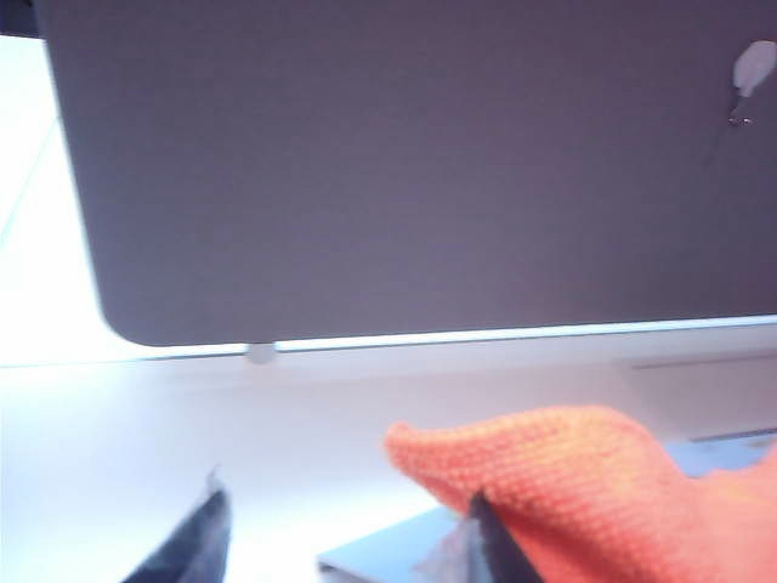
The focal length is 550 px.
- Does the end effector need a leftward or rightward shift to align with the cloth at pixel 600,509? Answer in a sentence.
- It's right for the cloth at pixel 600,509.
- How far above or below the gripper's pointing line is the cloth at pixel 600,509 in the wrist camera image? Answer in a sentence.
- It's 0.5 inches up.
